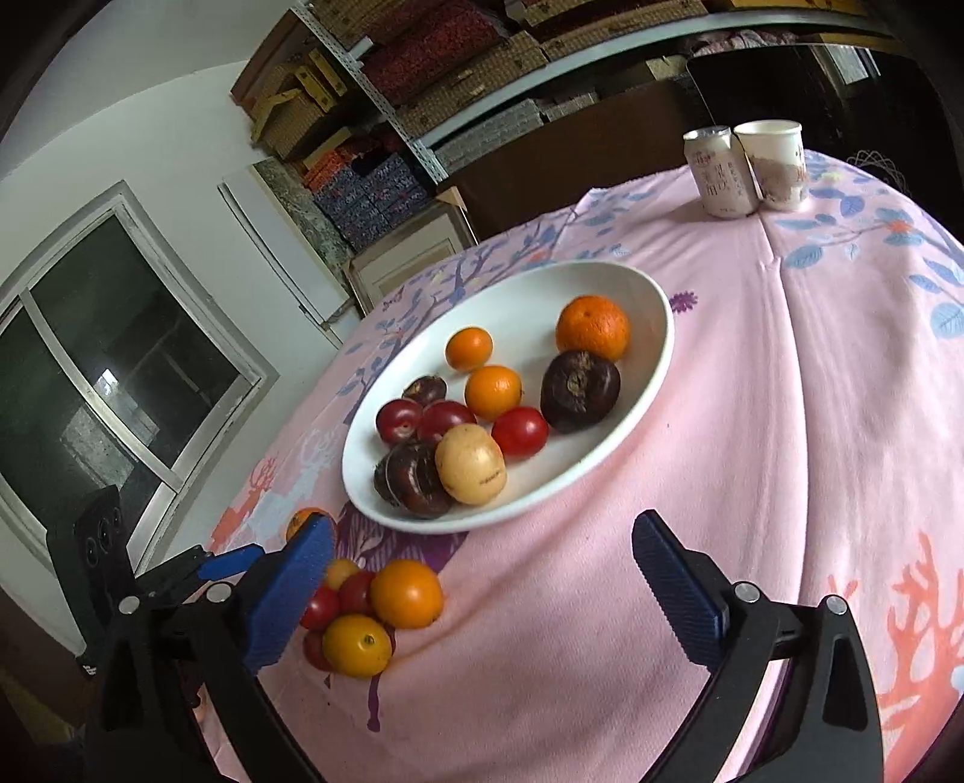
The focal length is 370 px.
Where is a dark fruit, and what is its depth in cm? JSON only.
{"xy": [579, 391], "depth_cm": 19.0}
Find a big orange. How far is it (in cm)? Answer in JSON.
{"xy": [593, 328], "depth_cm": 20.2}
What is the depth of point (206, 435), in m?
1.116
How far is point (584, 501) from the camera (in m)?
0.176
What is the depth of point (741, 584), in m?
0.065
